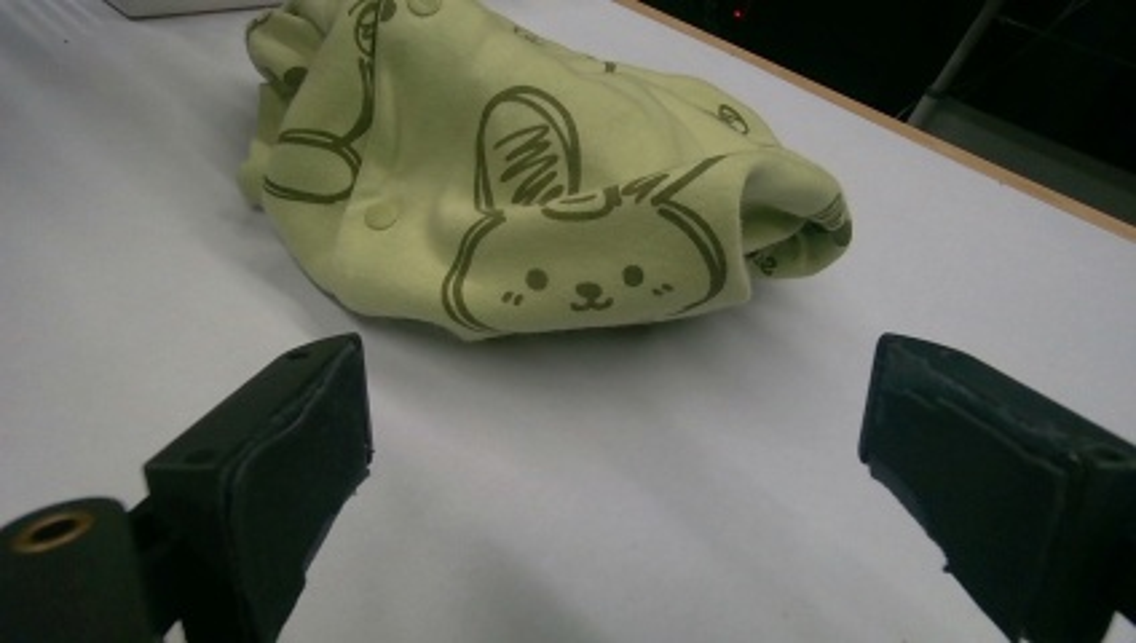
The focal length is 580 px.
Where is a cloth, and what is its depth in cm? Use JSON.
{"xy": [537, 172], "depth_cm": 15.5}
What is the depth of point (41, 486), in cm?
12.3
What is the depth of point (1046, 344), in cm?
24.3
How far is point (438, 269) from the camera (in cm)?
15.4
